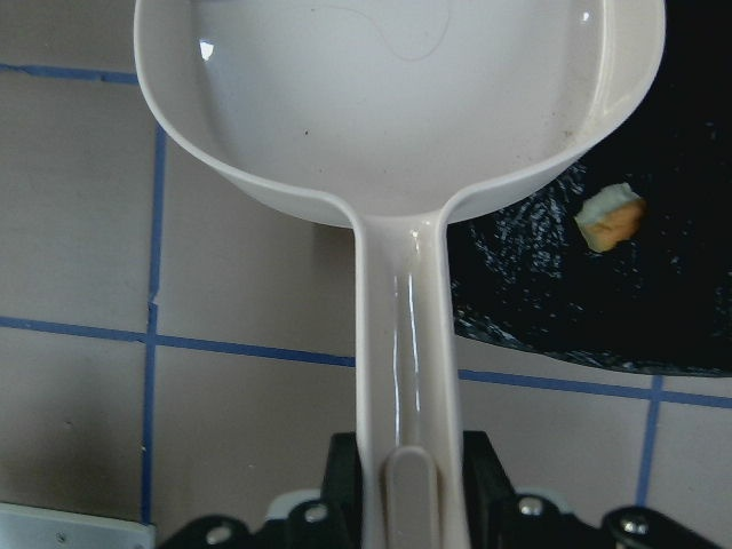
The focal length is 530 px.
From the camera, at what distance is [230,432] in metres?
0.514

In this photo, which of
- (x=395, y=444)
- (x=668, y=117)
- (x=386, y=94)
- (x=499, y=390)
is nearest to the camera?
(x=395, y=444)

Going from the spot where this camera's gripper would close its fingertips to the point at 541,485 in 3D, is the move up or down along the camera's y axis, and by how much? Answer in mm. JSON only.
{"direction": "down", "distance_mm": 134}

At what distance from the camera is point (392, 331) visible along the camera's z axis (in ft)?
0.548

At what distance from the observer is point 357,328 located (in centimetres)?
15.6

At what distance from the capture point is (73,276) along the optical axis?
513 mm

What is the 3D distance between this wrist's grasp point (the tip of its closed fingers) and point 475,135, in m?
0.157

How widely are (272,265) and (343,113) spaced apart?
259mm

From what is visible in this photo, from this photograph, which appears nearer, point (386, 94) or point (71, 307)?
point (386, 94)

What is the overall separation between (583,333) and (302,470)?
0.939 feet

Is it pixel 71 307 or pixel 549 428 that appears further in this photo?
pixel 71 307

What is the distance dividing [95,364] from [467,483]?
473 millimetres

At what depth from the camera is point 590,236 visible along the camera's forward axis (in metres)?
0.408

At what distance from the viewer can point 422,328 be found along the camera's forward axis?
16.6cm

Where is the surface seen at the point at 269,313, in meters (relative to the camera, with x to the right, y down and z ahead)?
(-0.092, 0.035, 0.496)

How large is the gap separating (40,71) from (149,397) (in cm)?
32.1

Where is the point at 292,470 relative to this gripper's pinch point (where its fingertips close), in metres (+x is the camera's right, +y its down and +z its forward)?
(-0.085, 0.129, 0.351)

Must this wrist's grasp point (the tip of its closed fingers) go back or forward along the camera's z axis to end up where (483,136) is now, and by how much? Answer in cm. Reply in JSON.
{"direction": "forward", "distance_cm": 8.7}

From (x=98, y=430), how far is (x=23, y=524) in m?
0.115

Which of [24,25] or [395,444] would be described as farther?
[24,25]

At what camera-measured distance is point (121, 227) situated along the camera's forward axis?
0.502 meters

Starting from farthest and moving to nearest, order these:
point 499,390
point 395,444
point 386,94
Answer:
point 499,390, point 386,94, point 395,444

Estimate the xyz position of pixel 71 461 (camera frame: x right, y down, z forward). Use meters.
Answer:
(-0.295, 0.185, 0.528)

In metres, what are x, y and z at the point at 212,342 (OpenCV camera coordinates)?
(-0.148, 0.063, 0.505)

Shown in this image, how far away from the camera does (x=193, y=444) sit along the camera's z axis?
51.8 cm

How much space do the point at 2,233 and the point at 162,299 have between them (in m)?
0.175

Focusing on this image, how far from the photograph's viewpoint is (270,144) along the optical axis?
0.811 feet
